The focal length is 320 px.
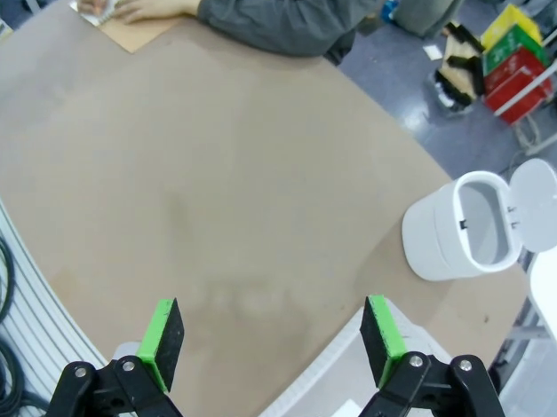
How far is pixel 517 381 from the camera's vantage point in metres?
1.150

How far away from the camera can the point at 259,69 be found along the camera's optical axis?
0.516m

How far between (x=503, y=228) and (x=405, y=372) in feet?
1.381

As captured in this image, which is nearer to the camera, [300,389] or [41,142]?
[300,389]

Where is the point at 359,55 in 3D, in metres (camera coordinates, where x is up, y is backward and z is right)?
(0.895, -1.697, 0.471)

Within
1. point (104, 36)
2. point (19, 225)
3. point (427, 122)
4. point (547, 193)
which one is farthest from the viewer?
point (427, 122)

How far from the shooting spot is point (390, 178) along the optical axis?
0.496 m

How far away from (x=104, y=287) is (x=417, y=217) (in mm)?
450

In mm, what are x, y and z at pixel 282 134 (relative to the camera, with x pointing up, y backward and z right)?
(114, -488, 6)

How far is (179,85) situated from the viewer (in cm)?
48.8

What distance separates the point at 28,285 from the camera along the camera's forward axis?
1.622 ft

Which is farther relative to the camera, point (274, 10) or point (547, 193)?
point (274, 10)

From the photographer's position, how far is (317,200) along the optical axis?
1.534 feet

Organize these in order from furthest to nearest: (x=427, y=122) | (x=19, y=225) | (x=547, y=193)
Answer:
1. (x=427, y=122)
2. (x=19, y=225)
3. (x=547, y=193)

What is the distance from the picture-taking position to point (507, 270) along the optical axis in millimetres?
488

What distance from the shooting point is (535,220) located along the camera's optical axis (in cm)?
31.5

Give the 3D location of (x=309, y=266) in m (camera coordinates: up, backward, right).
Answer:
(-0.081, -0.441, 0.043)

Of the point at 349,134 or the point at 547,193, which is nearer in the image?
the point at 547,193

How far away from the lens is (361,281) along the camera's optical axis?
446 millimetres

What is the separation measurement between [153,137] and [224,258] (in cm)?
21.4

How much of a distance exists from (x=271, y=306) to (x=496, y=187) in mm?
359

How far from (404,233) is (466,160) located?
1502 millimetres

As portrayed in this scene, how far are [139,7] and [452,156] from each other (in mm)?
1674
